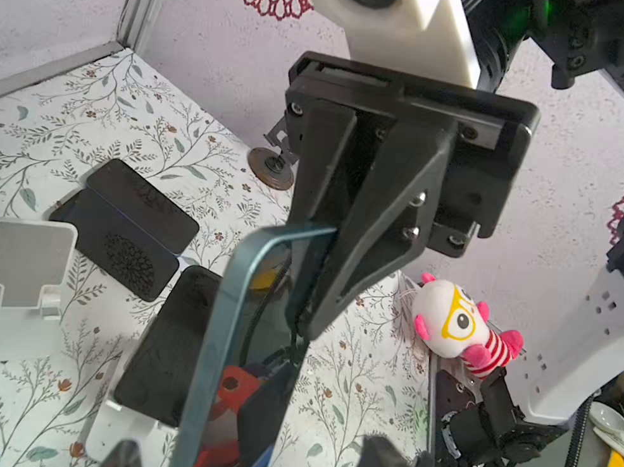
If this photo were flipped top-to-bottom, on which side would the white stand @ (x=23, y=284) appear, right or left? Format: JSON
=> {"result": "left"}
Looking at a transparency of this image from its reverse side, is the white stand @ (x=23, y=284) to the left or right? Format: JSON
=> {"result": "right"}
